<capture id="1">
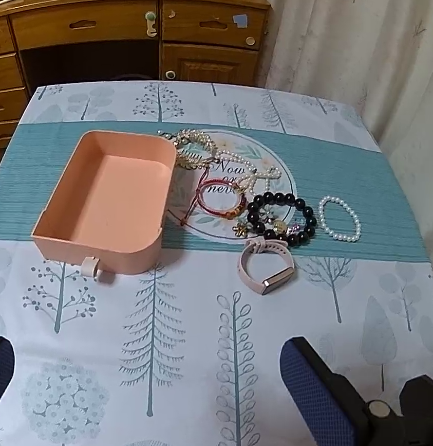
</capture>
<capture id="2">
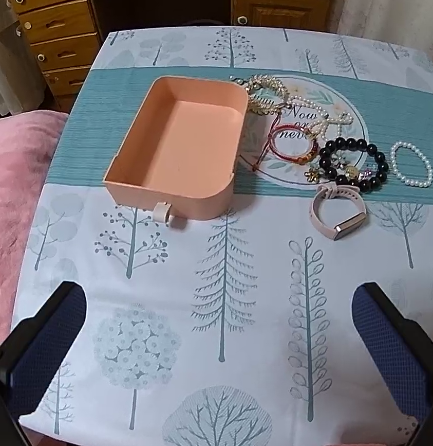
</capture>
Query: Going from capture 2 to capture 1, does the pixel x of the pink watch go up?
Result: no
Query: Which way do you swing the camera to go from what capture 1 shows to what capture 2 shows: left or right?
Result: left
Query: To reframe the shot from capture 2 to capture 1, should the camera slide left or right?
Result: right
